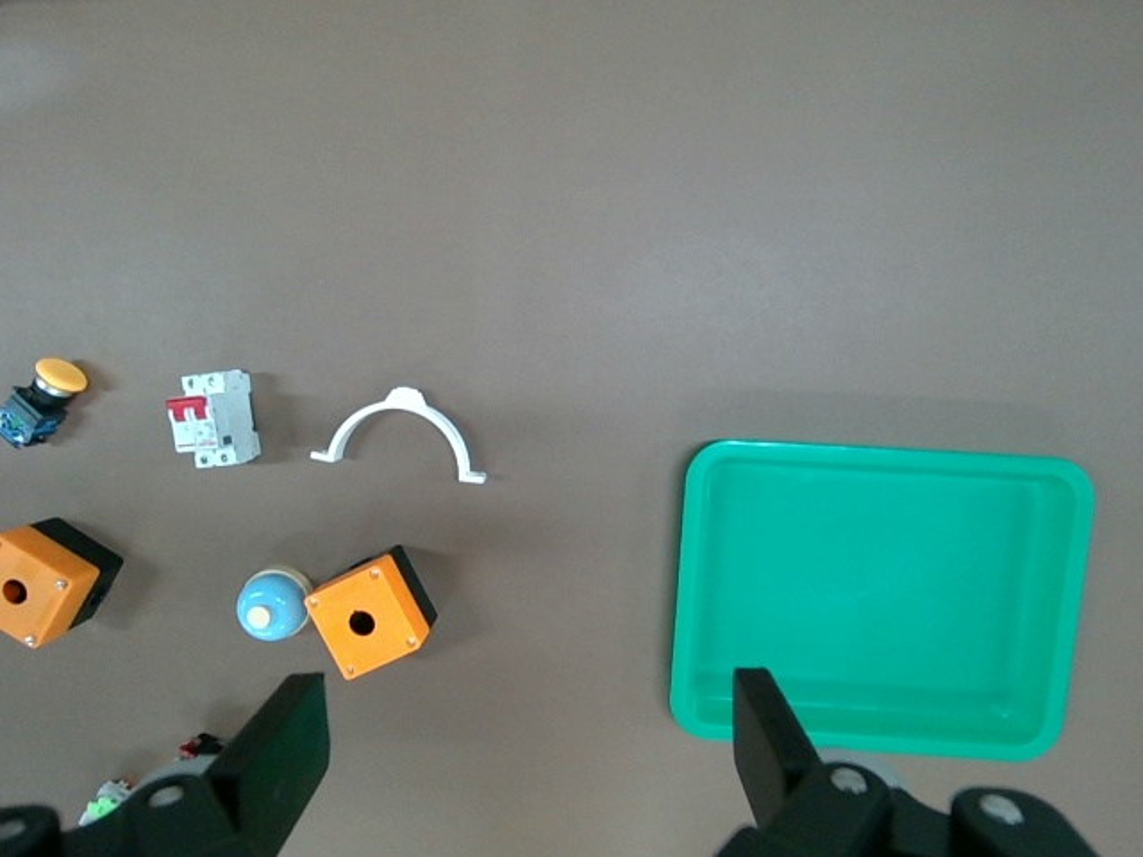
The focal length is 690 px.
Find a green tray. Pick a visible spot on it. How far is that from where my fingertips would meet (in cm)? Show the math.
Where the fingertips would meet: pixel (530, 682), depth ~ 16.4 cm
Green tray: pixel (902, 584), depth ~ 59.9 cm
Forward = object depth - fingertip depth = 59.9 - 16.4 = 43.5 cm
Right of the fingertips ~ 29.6 cm
Down from the fingertips ~ 7.4 cm
Straight-line distance = sqrt(forward**2 + right**2 + down**2) = sqrt(43.5**2 + 29.6**2 + 7.4**2) = 53.1 cm
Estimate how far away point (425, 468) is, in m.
0.608
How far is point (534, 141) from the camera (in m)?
0.570
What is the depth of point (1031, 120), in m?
0.549
